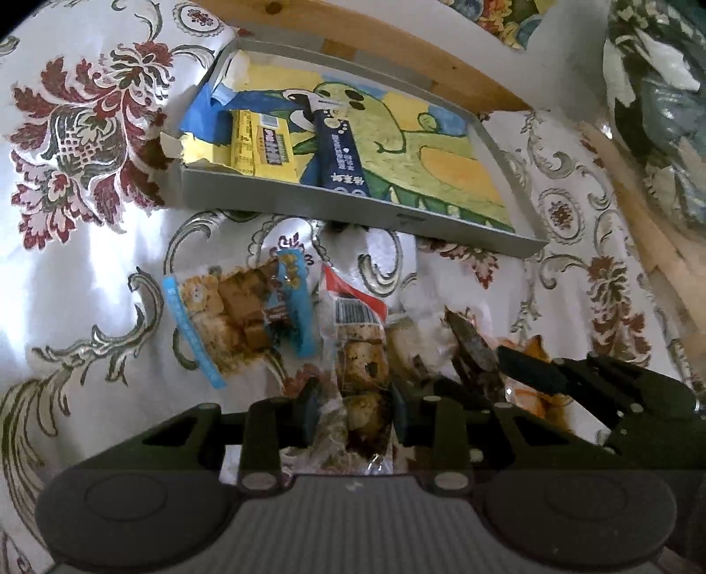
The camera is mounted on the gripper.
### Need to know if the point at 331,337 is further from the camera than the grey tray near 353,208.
no

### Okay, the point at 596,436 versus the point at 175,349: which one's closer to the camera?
the point at 175,349

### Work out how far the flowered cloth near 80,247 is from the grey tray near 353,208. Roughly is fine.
7 inches

